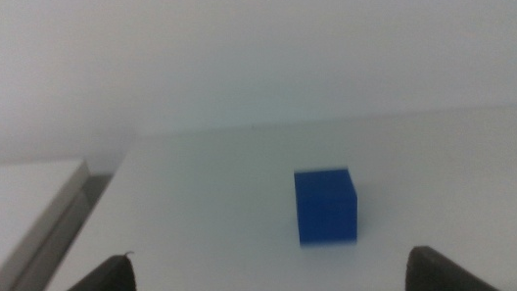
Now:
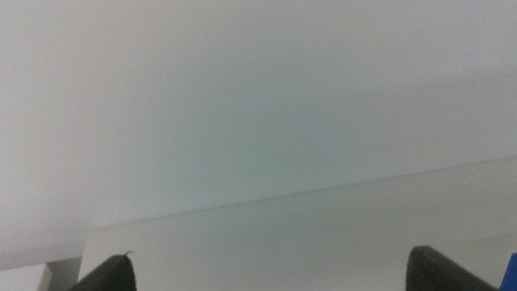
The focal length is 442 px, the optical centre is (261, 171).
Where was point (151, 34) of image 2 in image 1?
out of view
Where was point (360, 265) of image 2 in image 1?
[452, 177]
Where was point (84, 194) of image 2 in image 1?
[129, 91]
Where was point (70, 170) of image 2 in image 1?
[118, 58]
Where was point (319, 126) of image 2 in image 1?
[406, 27]
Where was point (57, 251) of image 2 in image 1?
[94, 163]
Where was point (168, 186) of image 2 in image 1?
[222, 92]
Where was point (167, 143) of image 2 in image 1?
[226, 33]
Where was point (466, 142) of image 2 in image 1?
out of view
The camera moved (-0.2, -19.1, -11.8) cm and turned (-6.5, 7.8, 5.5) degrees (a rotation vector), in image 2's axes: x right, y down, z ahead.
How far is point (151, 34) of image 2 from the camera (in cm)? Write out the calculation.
Same point in image 1: out of view, so can't triangulate
Estimated depth ≈ 55.8 cm
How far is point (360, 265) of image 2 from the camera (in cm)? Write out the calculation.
Same point in image 1: (452, 177)
Lens distortion: small
With the camera's turn undone = (452, 177) rotated by (6.5, -7.8, -5.5) degrees = (383, 113)
Shift in y = 113 - 265 = -152 px
Pixels from centre = 113 - 171 = -58 px
Depth = (focal length × move down - pixels from centre × move ahead) / shift = (442 × (-19.1) - (-58) × (-11.8)) / (-152) = (-8442.2 - 684.4) / (-152) = -9126.6 / (-152) = 60.0 cm
